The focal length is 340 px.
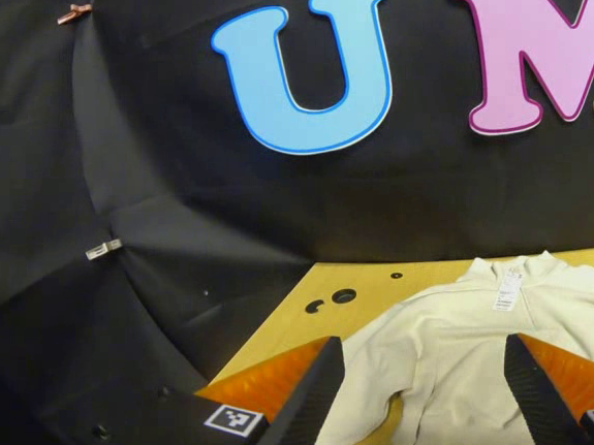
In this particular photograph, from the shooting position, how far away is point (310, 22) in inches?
17.80

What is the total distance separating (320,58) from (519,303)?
22.88 inches

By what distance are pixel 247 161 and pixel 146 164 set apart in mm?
312

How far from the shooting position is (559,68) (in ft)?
1.022

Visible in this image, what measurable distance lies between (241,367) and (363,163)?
1.566ft

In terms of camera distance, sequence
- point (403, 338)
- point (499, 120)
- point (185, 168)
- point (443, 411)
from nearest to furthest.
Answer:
point (443, 411), point (499, 120), point (403, 338), point (185, 168)

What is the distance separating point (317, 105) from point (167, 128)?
39.3cm

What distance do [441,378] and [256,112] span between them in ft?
1.886

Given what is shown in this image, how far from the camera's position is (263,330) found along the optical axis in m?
0.647

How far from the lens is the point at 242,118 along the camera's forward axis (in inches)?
24.09

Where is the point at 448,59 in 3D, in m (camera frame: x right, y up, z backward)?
(0.204, 0.275, -0.391)

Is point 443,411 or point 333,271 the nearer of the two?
point 443,411

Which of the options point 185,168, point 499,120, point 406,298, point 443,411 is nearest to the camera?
point 443,411

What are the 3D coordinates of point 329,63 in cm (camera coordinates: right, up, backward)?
(3.3, 28.6, -47.6)

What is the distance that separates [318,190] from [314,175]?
4.0 centimetres

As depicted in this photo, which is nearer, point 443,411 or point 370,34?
point 443,411

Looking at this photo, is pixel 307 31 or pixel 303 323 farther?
pixel 303 323

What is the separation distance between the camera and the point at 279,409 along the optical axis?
9.6 cm

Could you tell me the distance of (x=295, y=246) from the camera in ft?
2.649

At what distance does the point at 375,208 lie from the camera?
0.626m

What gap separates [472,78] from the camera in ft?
1.287

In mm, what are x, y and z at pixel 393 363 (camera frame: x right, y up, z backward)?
(119, -234, -424)

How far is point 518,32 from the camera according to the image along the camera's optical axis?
1.029ft
